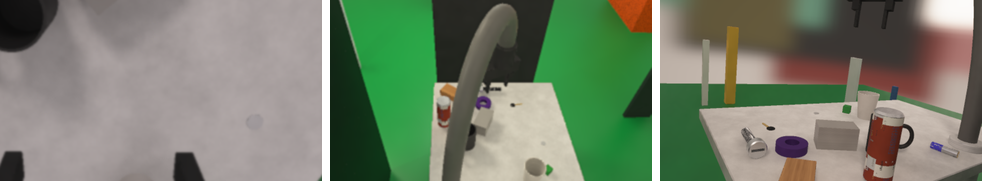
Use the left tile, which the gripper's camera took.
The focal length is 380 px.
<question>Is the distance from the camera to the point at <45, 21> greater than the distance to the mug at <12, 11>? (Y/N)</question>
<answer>N.</answer>
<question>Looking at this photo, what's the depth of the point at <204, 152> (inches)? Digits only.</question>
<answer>19.4</answer>
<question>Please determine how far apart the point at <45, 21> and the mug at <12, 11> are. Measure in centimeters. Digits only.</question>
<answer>9.7</answer>
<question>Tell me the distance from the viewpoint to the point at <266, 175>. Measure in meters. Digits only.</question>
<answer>0.516</answer>
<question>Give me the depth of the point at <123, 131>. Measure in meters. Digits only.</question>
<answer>0.469</answer>
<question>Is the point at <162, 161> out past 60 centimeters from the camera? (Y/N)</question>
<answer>N.</answer>
